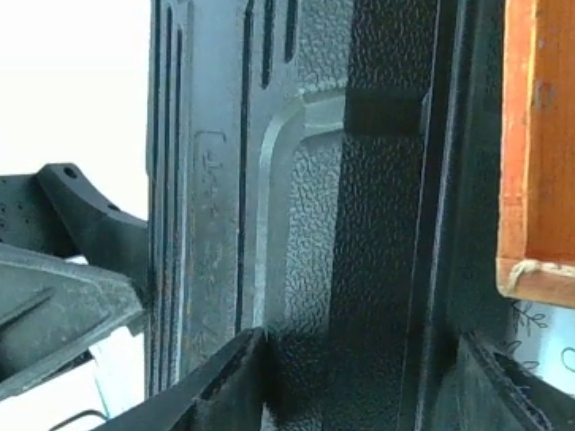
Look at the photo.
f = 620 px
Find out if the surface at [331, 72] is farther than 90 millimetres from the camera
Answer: Yes.
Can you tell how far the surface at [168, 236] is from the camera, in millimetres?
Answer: 211 millimetres from the camera.
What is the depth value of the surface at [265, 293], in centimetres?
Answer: Somewhere near 14.0 centimetres.
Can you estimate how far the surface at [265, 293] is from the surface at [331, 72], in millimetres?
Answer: Straight line: 51 millimetres.
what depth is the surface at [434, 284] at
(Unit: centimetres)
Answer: 12.1 centimetres from the camera.
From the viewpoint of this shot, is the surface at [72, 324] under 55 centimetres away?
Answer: Yes.
